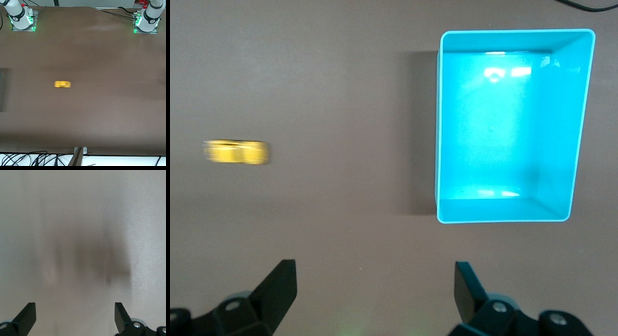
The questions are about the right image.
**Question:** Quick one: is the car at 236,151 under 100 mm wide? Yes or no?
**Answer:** yes

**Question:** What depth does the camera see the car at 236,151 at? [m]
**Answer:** 0.554 m

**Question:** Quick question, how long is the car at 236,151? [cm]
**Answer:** 13.8 cm

